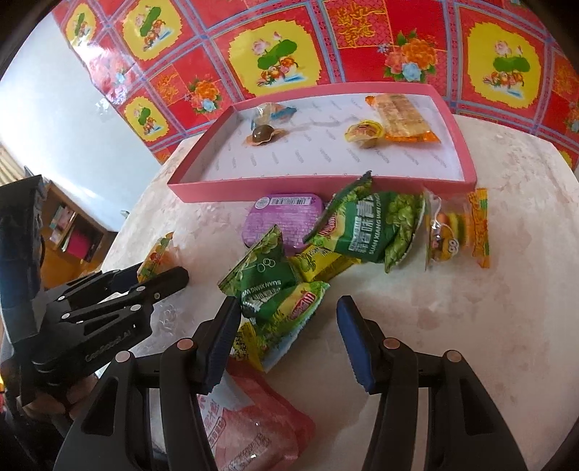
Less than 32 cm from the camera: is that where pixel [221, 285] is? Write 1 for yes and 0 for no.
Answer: 1
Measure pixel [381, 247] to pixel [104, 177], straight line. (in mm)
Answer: 949 mm
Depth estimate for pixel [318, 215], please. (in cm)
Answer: 15 cm
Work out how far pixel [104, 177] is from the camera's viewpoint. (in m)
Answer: 0.61 m
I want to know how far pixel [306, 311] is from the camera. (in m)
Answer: 0.11 m
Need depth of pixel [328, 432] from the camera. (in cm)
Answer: 9 cm
